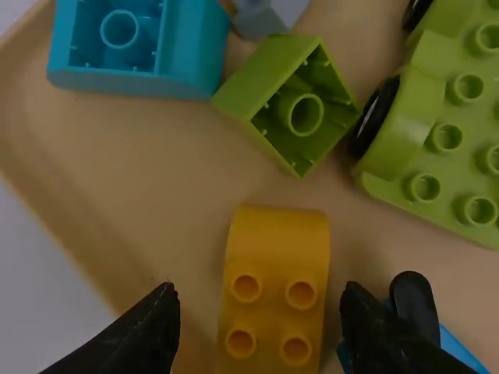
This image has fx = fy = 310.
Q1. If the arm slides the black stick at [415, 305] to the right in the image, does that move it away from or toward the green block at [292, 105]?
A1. away from

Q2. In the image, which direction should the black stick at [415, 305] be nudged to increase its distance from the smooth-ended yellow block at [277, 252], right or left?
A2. right

